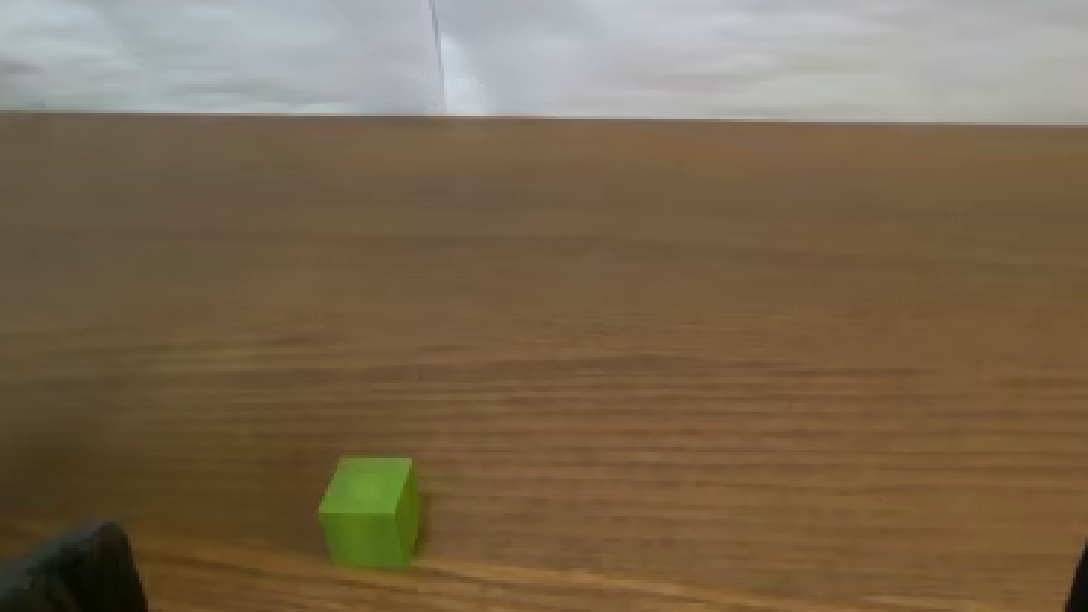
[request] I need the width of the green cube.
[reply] 3.3 cm
